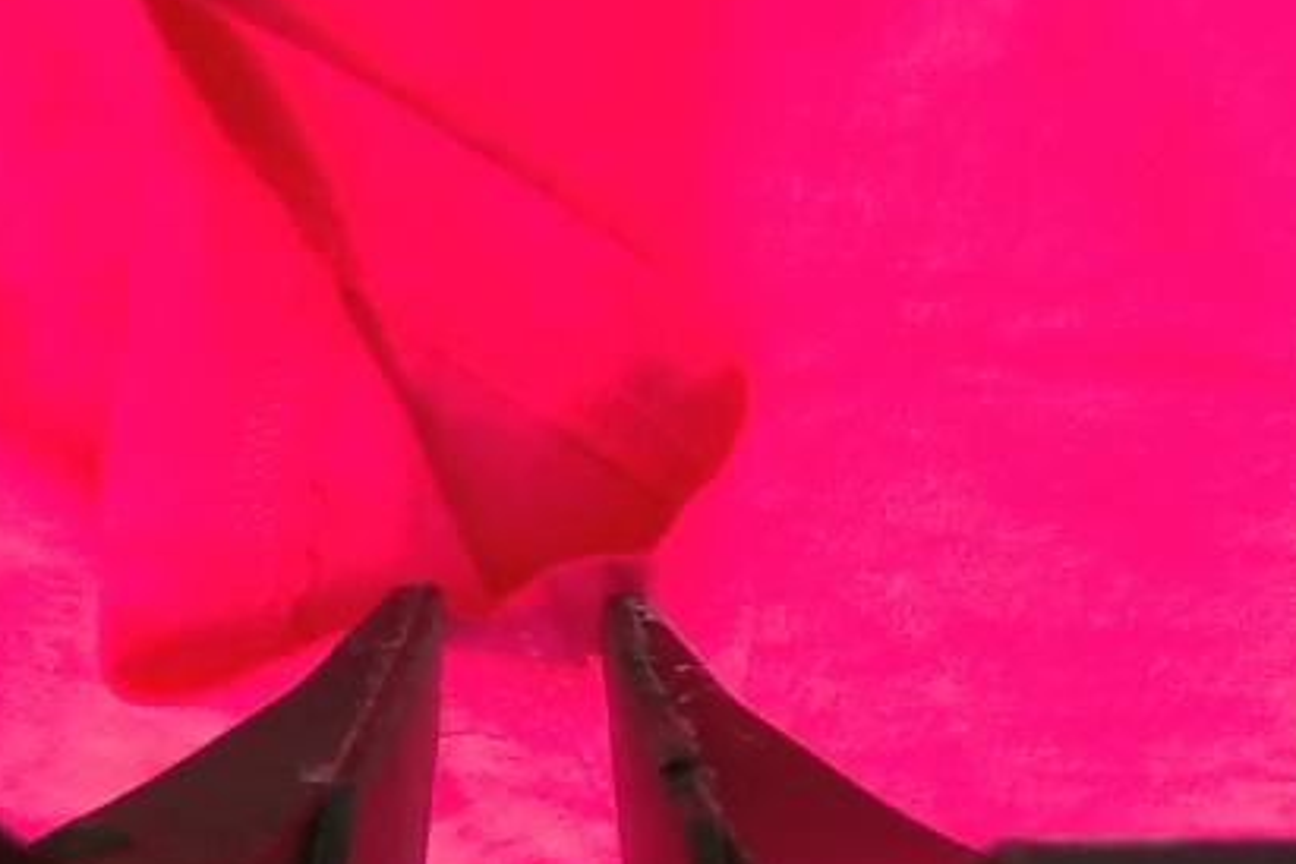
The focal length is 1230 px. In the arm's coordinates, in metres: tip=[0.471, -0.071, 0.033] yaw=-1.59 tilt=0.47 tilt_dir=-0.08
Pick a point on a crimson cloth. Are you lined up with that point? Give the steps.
Crimson cloth: pixel (165, 178)
Spot straight below the gripper: (519, 574)
Gap right in the image ~ -0.039 m
Gap up in the image ~ 0.052 m
Image right, in the arm's axes = (cos(yaw), sin(yaw)) = (cos(-1.59), sin(-1.59)) = (-0.019, -1.000)
Image up, in the arm's axes = (-sin(yaw), cos(yaw)) = (1.000, -0.019)
Move = gap right * image right + gap up * image up = -0.039 * (-0.019, -1.000) + 0.052 * (1.000, -0.019) = (0.053, 0.038) m
Target = tip + move = (0.471, -0.071) + (0.053, 0.038) = (0.524, -0.033) m
Distance to move = sqrt(0.053**2 + 0.038**2) = 0.065 m
Lined up (within 0.02 m)? 0.065 >= 0.02, so no
